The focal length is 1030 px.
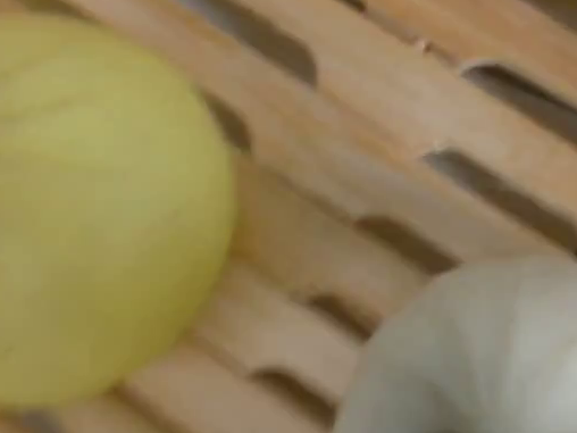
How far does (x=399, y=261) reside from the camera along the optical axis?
0.147 metres

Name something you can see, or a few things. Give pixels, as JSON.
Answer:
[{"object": "yellow bun", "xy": [25, 208]}, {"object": "beige-grey bun", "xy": [527, 351]}]

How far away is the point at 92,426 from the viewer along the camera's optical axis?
0.518 feet

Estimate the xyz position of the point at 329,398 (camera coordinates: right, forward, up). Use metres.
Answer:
(0.006, 0.147, -0.026)

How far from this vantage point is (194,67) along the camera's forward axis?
163 millimetres

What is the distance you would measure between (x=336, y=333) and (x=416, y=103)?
3.6 cm

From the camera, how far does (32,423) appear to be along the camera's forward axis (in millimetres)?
162

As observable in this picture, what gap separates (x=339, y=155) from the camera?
153 mm

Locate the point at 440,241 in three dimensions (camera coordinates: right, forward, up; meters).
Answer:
(0.021, 0.145, -0.003)

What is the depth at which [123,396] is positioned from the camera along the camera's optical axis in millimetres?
158

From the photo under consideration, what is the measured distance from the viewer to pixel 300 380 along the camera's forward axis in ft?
0.492

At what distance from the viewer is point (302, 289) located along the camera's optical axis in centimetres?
15.1
